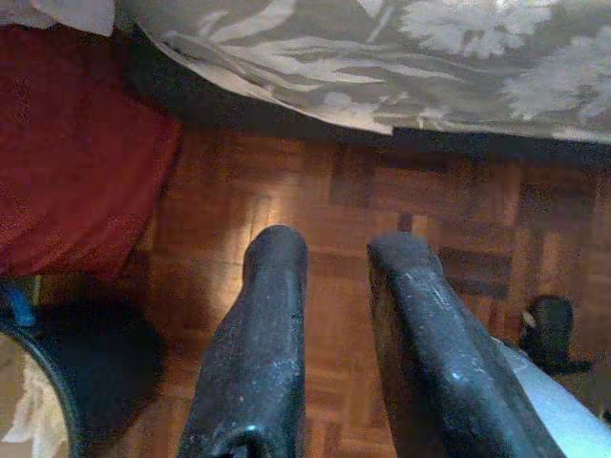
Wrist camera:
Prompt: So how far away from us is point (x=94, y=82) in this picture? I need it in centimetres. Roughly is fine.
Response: Approximately 45 cm.

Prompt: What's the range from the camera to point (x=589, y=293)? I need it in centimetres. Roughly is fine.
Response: Approximately 67 cm.

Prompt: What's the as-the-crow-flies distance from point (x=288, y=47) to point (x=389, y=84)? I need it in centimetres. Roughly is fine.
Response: Approximately 11 cm.

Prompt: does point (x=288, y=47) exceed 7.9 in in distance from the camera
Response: Yes.

